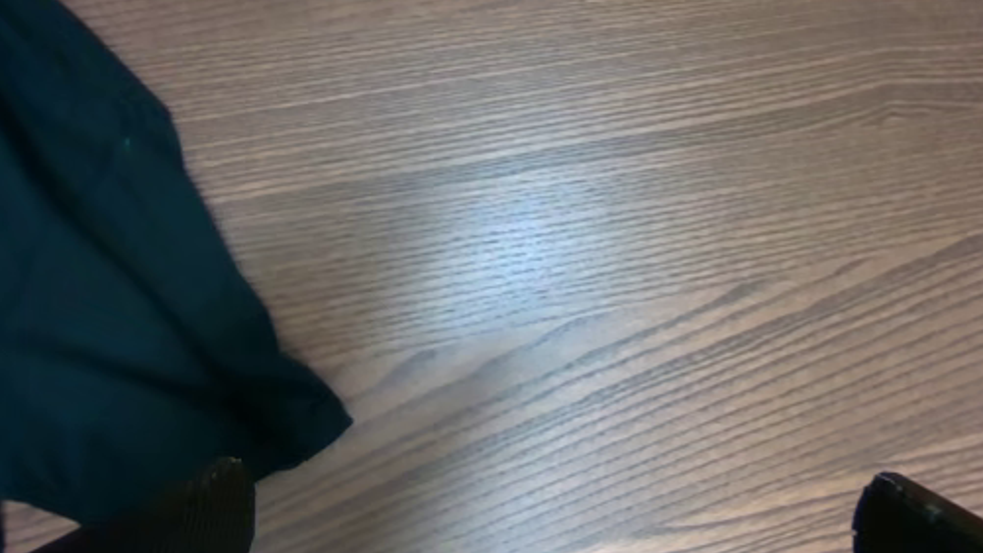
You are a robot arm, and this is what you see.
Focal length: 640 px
L/R offset to the dark fabric at <110, 367> from the tips? I need it in centimetres.
left by 20.0
Quick check: fingertips to the dark fabric at <110, 367>, along the approach axis, how far? I need it in centimetres. Number only.
16.2
